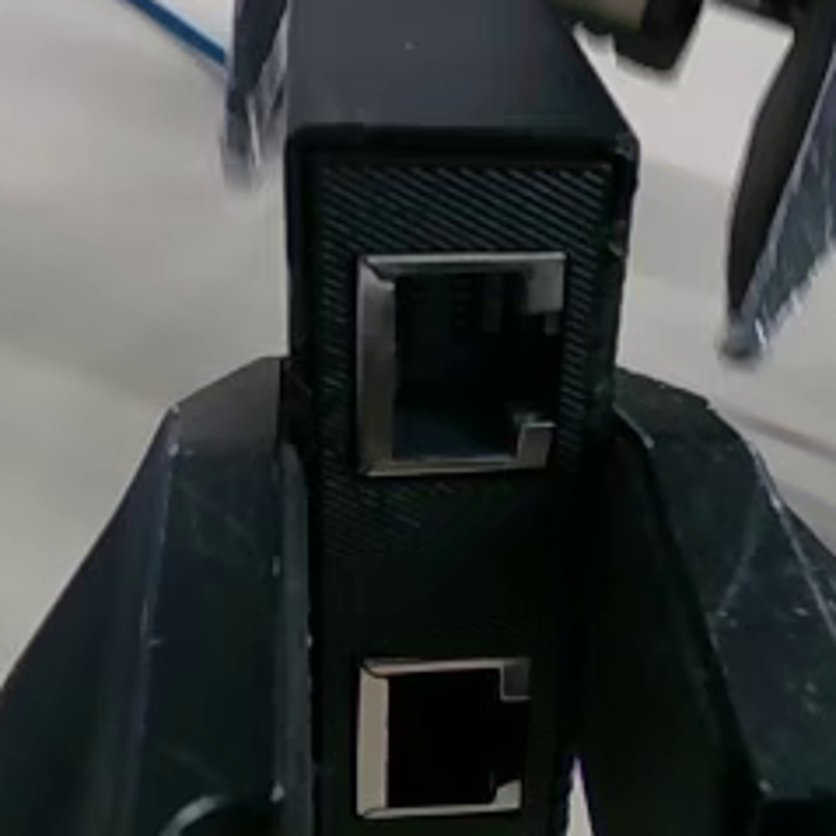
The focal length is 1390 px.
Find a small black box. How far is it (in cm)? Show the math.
Pixel: (459, 148)
Opposite edges: (292, 414), (610, 414)
Size in the image = 610 - 292 = 318 px
True size ≈ 1.9 cm
Depth = focal length × true size / size in the image = 1390 × 1.9 / 318 = 8.3 cm
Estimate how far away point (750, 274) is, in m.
0.12
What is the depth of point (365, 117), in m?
0.08
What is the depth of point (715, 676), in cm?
6.4
